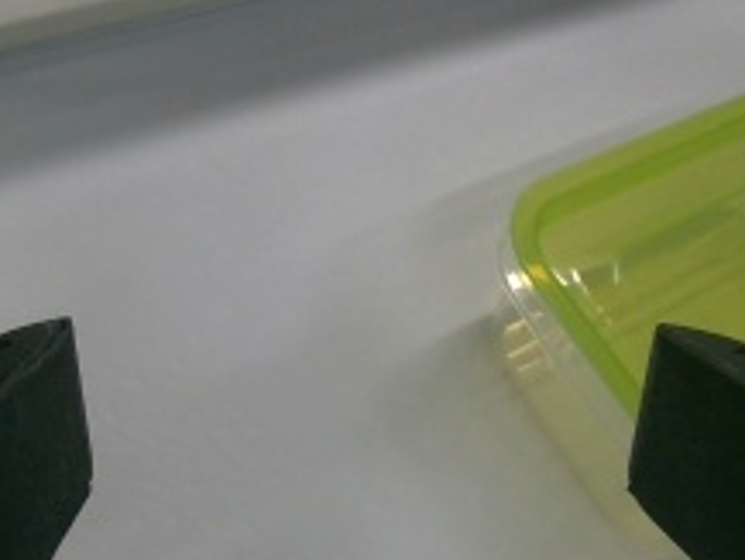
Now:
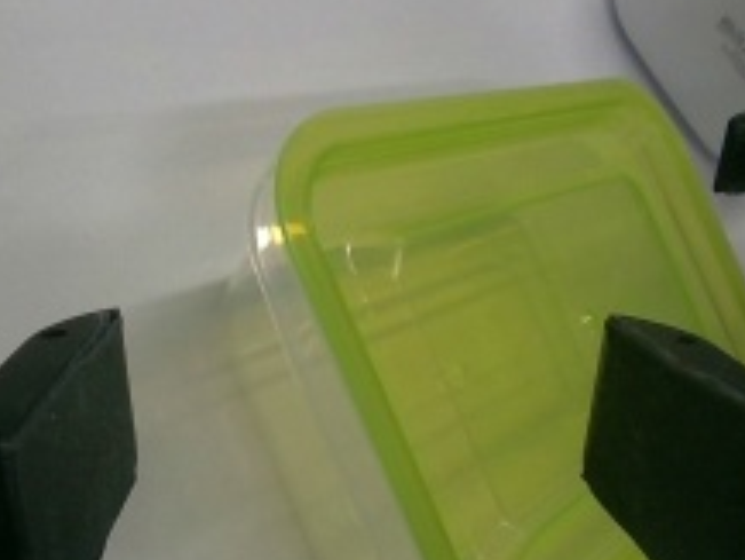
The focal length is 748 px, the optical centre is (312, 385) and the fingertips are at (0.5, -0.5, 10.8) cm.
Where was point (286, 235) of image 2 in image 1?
[528, 272]
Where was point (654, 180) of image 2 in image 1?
out of view
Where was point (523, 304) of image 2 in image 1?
out of view
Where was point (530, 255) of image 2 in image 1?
out of view
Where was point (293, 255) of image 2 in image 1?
[536, 286]
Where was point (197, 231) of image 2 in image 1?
[463, 283]
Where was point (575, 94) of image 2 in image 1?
out of view
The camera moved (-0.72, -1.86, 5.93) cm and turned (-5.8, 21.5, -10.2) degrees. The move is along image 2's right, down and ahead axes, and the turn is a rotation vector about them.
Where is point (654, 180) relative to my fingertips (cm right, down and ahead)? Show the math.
Match in image 1: out of view, so can't triangulate
Depth by eye: about 20.9 cm
Right of the camera = (x - centre x) * depth / focal length = (654 - 312) * 20.9 / 748 = 9.6 cm
Down from the camera = (y - centre y) * depth / focal length = (180 - 385) * 20.9 / 748 = -5.7 cm
Offset = (right, down, depth) - fingertips = (9.6, -5.7, 20.9) - (0.5, -0.5, 10.8) = (9.1, -5.2, 10.1) cm
Would the fingertips close on that exact spot? no
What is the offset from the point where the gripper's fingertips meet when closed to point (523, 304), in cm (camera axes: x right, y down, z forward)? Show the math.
Match in image 1: out of view, so can't triangulate
Depth by eye: about 21.9 cm
Right of the camera = (x - centre x) * depth / focal length = (523 - 312) * 21.9 / 748 = 6.2 cm
Down from the camera = (y - centre y) * depth / focal length = (304 - 385) * 21.9 / 748 = -2.4 cm
Offset = (right, down, depth) - fingertips = (6.2, -2.4, 21.9) - (0.5, -0.5, 10.8) = (5.7, -1.9, 11.1) cm
Would the fingertips close on that exact spot? no
